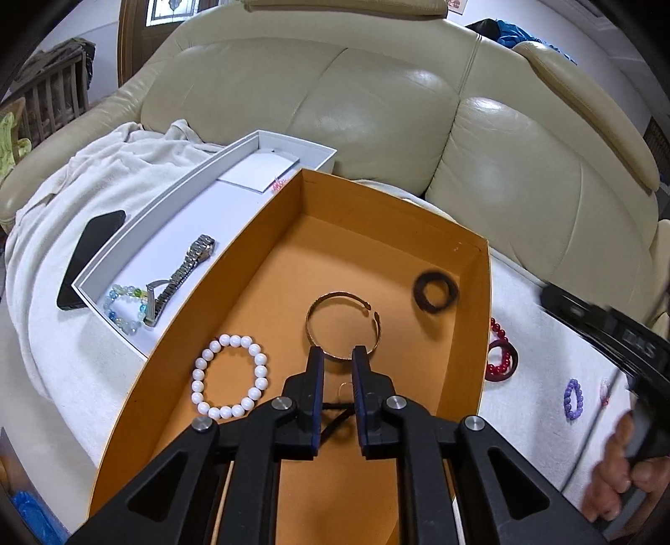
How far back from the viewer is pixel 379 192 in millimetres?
226

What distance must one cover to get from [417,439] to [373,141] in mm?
389

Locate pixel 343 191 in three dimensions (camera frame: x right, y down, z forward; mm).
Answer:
(8, -94, 240)

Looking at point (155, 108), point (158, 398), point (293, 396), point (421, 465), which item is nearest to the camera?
point (421, 465)

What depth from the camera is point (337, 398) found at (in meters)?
0.18

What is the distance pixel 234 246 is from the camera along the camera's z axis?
0.18 meters

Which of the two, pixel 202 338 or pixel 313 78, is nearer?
pixel 202 338

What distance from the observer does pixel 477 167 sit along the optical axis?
0.33m

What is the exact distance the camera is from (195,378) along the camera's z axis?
0.541 feet

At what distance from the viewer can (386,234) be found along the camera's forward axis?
0.26 metres

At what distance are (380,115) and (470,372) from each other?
0.37 m

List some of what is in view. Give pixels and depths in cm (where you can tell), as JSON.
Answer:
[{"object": "gold bangle", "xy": [344, 325]}, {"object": "white box", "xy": [176, 201], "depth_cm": 24.7}, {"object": "dark brown band", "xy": [434, 290]}, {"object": "orange box", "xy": [482, 294], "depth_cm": 19.3}, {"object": "black phone", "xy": [87, 255]}, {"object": "metal watch", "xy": [184, 268], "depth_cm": 21.1}]

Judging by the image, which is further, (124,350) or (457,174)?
(457,174)

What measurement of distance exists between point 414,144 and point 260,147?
0.24 metres

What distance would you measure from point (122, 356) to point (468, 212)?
468 millimetres

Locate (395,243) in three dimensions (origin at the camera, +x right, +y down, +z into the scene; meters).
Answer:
(0.065, -0.046, 0.263)

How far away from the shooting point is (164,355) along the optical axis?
0.13 meters

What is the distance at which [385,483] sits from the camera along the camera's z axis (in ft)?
0.48
